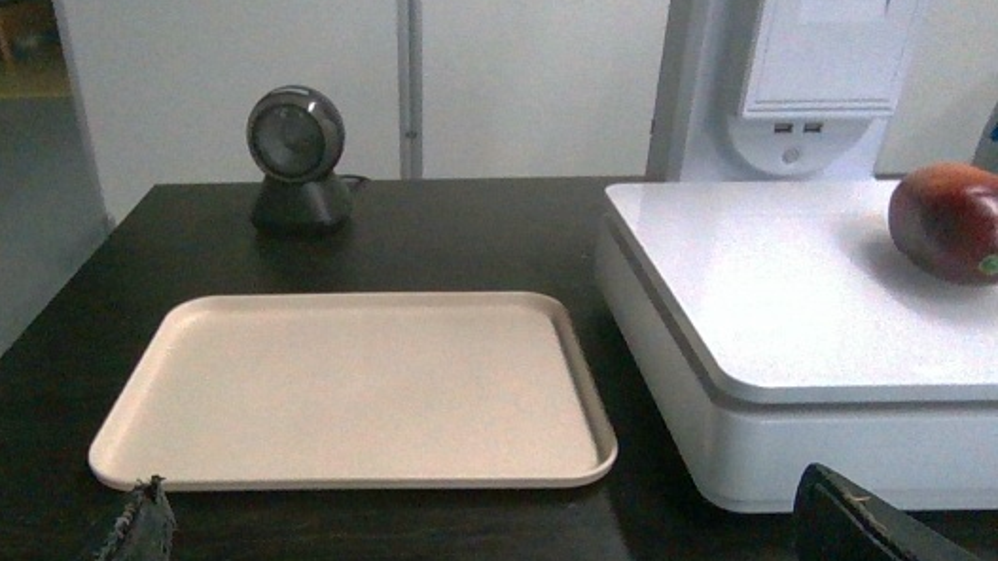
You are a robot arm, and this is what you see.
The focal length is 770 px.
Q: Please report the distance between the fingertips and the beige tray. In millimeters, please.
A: 417
